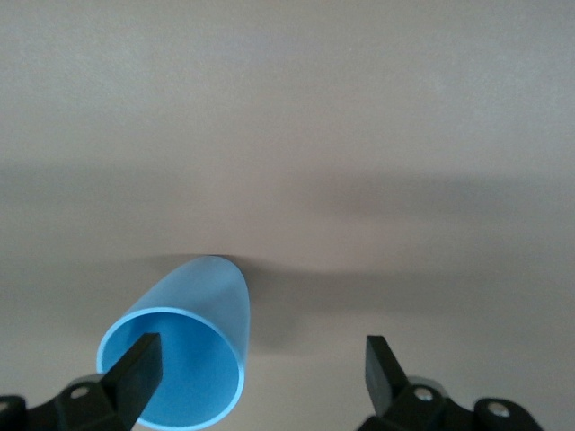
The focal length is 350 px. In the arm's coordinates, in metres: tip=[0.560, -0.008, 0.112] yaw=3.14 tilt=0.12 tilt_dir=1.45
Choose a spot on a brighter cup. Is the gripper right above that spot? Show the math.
Brighter cup: pixel (196, 307)
Going straight down, the gripper lands at: (276, 259)
Gap right in the image ≈ -0.038 m
Gap up in the image ≈ 0.010 m (measured in the arm's xy plane; from this camera angle, the point appears below the landing spot)
Image right, in the arm's axes = (cos(yaw), sin(yaw)) = (cos(3.14), sin(3.14)) = (-1.000, 0.002)
Image up, in the arm's axes = (-sin(yaw), cos(yaw)) = (-0.002, -1.000)
Move = gap right × image right + gap up × image up = -0.038 × (-1.000, 0.002) + 0.010 × (-0.002, -1.000) = (0.038, -0.010) m
Goal = tip + move = (0.560, -0.008) + (0.038, -0.010) = (0.598, -0.018) m
Distance to move = √(0.038² + (-0.010)²) = 0.039 m
Lined up (within 0.02 m)? 0.039 ≥ 0.02, so no
